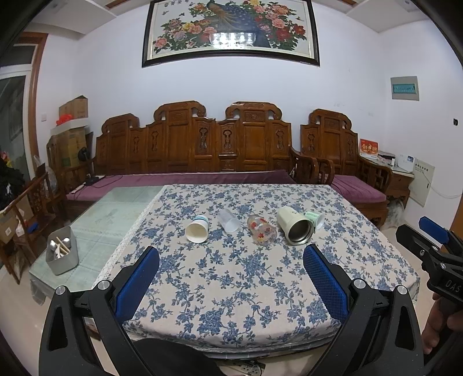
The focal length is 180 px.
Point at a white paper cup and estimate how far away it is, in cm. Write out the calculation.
Position in the image: (196, 231)
Endpoints: (186, 227), (208, 229)
Size in pixels = √((208 − 186)² + (229 − 227)²) = 22 px
Actual size ≈ 6.8 cm
Distance from the camera = focal length × actual size ÷ size in pixels = 180 × 6.8 ÷ 22 = 55.6 cm
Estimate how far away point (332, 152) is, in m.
1.557
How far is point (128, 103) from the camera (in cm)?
147.4
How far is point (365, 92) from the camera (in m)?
1.340
